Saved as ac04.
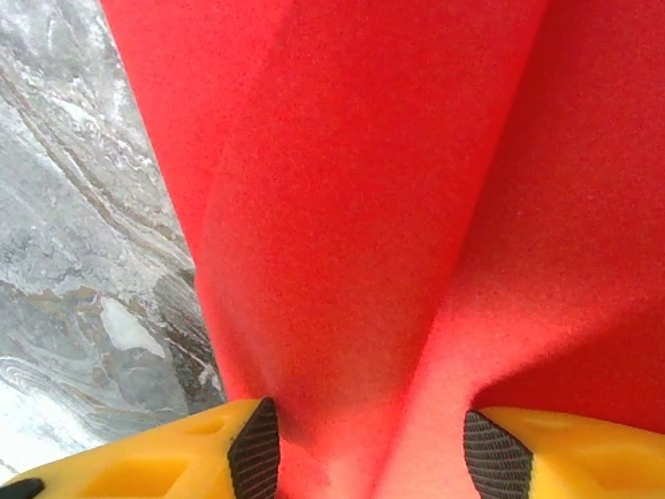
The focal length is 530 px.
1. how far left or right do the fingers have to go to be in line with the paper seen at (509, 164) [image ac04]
Maybe 1.5 centimetres to the right.
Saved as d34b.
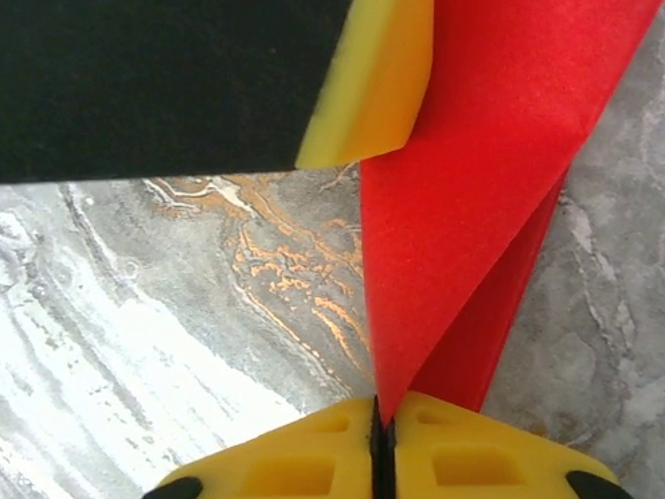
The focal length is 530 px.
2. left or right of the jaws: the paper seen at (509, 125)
Confirmed: right.
